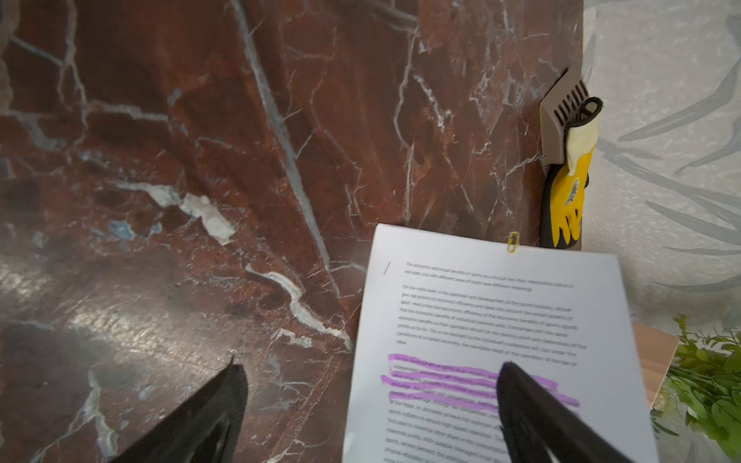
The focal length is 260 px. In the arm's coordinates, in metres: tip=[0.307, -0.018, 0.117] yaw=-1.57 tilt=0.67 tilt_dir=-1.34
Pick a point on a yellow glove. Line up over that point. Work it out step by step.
Yellow glove: at (567, 192)
Going straight down, the gripper lands at: (272, 268)
Gap right in the picture ≈ 0.417 m
Gap up in the picture ≈ 0.005 m
Picture right, in the arm's axes = (cos(yaw), sin(yaw)) = (cos(-1.57), sin(-1.57)) = (0.001, -1.000)
Picture up, in the arm's axes = (-sin(yaw), cos(yaw)) = (1.000, 0.001)
Move = gap right * picture right + gap up * picture up = 0.417 * (0.001, -1.000) + 0.005 * (1.000, 0.001) = (0.005, -0.417) m
Target = tip + move = (0.307, -0.018) + (0.005, -0.417) = (0.312, -0.435) m
Distance to move = sqrt(0.005^2 + (-0.417)^2) = 0.417 m
Lined up already (within 0.02 m)? 0.417 >= 0.02, so no
